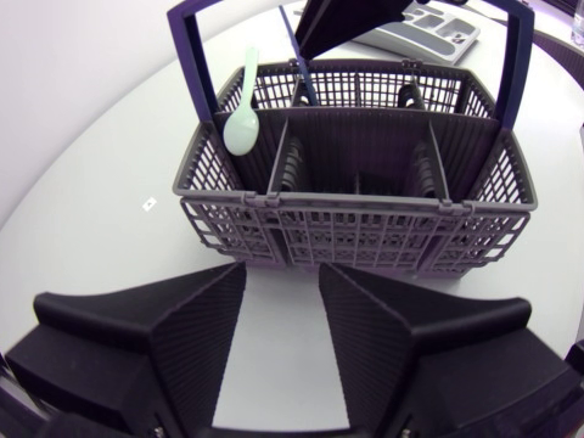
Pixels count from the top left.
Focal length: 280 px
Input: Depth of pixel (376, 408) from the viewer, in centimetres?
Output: approx. 5.4 centimetres
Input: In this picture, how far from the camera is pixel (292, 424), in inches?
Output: approx. 6.8 inches
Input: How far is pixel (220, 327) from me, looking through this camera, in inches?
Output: approx. 3.2 inches
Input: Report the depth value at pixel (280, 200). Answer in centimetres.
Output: approx. 15.2 centimetres
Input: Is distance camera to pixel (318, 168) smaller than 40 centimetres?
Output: yes
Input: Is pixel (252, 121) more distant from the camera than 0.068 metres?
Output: yes
